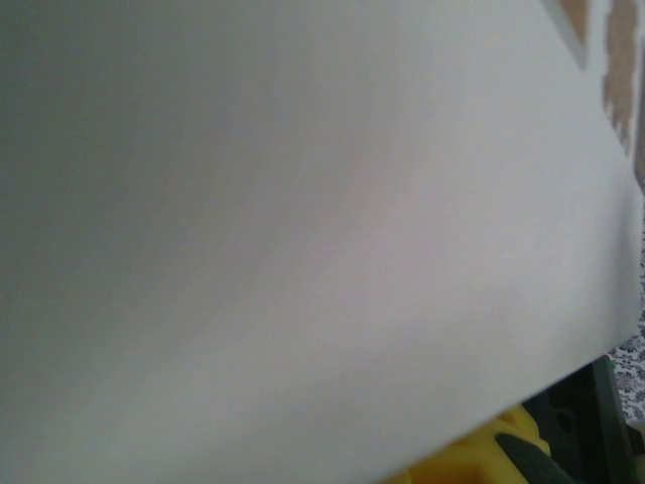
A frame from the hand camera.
Is the spot at (604, 440) nearer than 20 centimetres to the camera or not? Answer in JSON. Answer: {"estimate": true}
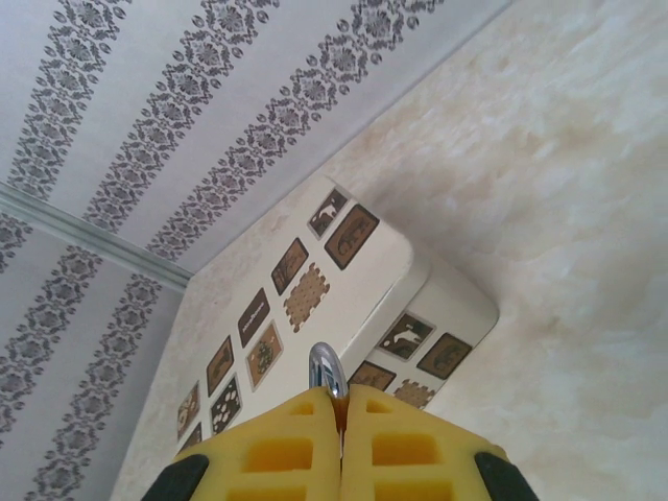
Is the spot at (98, 16) nearer than 100 centimetres to the camera or not? Answer in JSON. Answer: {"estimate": true}
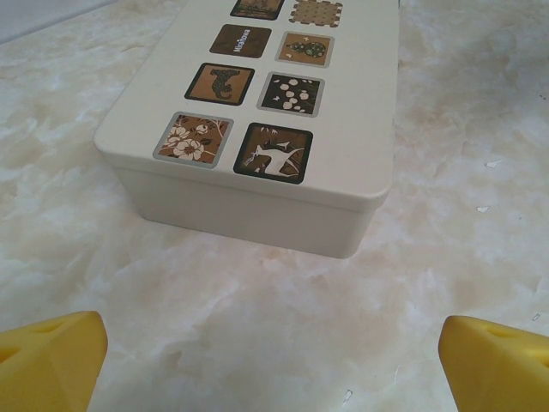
Is the spot at (319, 201) nearer than 9 centimetres to the camera or not? Answer in JSON. Answer: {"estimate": false}
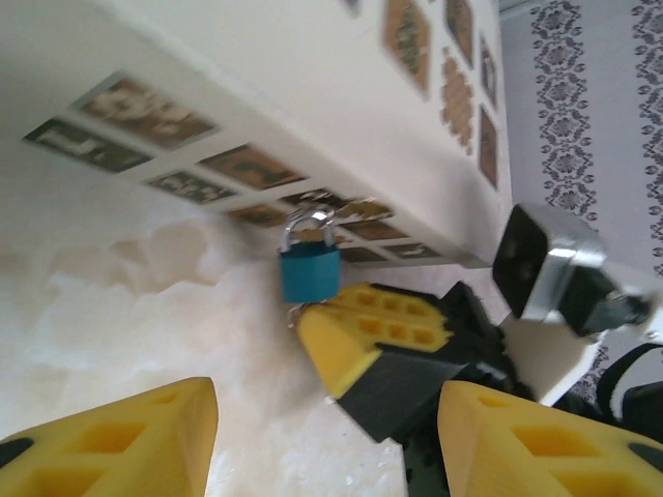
Is the spot at (346, 24) nearer than 7.9 centimetres to the camera or not? Answer in JSON. Answer: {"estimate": false}
